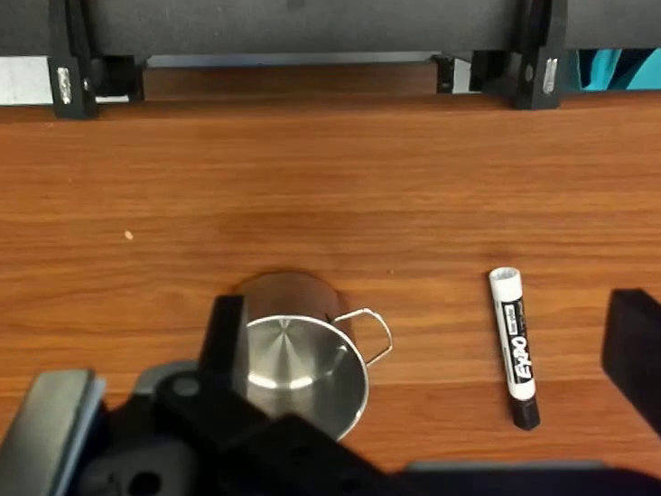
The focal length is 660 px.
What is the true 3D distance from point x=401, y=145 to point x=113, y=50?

Estimated: 17.8 cm.

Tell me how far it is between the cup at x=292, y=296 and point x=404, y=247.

About 8.4 cm, straight-line.

